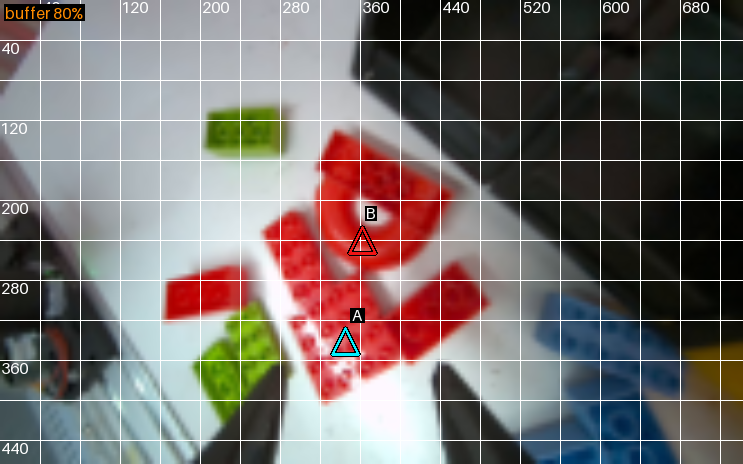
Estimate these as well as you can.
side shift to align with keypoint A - 0.9 centimeters to the left
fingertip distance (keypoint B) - 10.7 centimeters
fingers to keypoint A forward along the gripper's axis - 6.7 centimeters
